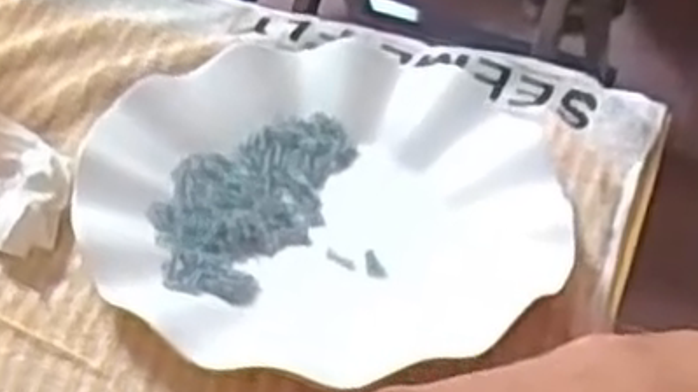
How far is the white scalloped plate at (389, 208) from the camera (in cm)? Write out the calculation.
Edges: (71, 215), (573, 215)
Real size ≈ 19.8 cm
Size in pixels = 573 - 71 = 502 px
Focal length ≈ 1210 px
Depth = focal length × real size / size in pixels = 1210 × 19.8 / 502 = 47.7 cm
